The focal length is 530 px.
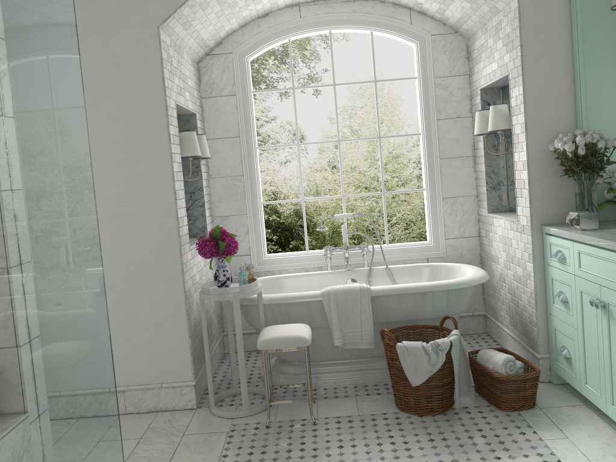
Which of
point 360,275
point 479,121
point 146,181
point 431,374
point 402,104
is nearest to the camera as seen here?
point 431,374

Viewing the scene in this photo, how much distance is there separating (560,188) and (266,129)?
6.91 meters

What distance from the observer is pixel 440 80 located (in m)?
4.91

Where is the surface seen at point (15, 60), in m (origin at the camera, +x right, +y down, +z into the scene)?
(-1.09, -0.55, 1.99)

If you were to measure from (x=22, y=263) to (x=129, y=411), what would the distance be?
2.38 metres

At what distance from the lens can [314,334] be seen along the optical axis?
4086 millimetres

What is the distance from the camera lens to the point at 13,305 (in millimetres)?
1846

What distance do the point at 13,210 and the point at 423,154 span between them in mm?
3767

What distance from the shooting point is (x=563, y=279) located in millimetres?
3492

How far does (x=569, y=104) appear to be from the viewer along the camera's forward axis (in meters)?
3.72

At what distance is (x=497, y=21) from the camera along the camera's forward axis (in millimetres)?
4084

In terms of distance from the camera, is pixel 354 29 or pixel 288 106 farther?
pixel 288 106

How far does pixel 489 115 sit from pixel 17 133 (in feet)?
11.8

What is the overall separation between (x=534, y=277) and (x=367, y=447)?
5.56 feet

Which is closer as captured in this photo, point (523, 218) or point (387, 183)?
point (523, 218)

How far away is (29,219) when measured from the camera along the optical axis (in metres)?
1.99

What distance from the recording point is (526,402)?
352 centimetres

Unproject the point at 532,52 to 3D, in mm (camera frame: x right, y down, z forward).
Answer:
(1560, -1087, 3700)

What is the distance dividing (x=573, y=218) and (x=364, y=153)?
6738 millimetres

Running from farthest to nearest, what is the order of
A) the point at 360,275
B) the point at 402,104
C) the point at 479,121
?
1. the point at 402,104
2. the point at 360,275
3. the point at 479,121

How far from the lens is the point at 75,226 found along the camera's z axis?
7.75 ft

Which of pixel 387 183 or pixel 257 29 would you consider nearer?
pixel 257 29

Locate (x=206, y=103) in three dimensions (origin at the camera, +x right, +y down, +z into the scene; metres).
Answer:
(-0.95, -0.98, 4.95)
